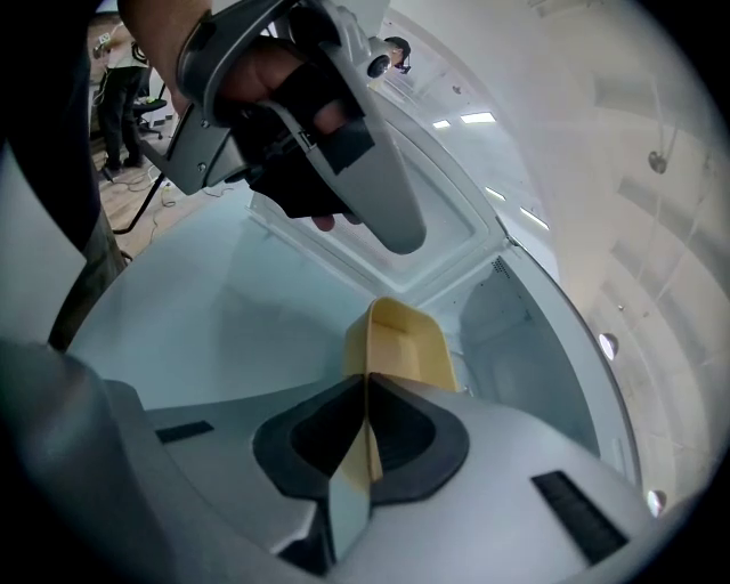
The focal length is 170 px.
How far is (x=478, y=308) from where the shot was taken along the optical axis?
34.5cm

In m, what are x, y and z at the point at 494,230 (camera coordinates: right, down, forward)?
(0.185, -0.087, 0.212)

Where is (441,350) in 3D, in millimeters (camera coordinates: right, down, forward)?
(79, 66, 172)

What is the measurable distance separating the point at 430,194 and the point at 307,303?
230 mm

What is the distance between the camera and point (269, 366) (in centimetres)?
16.8

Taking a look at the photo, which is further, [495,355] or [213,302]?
[495,355]

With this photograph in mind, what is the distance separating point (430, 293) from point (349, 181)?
0.272 m

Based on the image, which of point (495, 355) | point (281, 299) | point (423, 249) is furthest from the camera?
point (495, 355)

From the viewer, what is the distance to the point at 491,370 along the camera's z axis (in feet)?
1.191

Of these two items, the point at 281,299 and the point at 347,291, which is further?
the point at 347,291

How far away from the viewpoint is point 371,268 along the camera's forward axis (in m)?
0.295

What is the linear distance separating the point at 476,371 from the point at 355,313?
0.331 meters

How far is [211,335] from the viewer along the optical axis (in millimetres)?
143

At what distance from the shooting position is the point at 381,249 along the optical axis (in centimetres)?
27.6

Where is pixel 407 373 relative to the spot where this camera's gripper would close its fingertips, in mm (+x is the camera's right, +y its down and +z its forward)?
(48, 35, 60)

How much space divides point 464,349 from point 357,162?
0.431 metres

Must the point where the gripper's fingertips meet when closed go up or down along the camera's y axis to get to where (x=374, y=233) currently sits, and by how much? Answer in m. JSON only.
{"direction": "up", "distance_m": 0.083}

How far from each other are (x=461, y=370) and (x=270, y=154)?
0.429 metres

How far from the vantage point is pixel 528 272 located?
0.175 m

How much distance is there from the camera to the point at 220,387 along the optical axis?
0.126 metres

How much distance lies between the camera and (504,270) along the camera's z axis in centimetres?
24.4

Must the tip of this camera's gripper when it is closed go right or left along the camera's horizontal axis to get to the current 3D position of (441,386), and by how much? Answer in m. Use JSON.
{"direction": "right", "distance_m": 0.082}

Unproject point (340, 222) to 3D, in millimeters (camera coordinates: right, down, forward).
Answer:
(-44, -104, 256)

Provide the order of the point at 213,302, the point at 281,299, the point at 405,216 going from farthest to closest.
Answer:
the point at 281,299, the point at 213,302, the point at 405,216

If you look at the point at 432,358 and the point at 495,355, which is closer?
the point at 432,358

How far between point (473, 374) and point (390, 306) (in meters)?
0.338

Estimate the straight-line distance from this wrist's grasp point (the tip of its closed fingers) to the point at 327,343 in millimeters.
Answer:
133
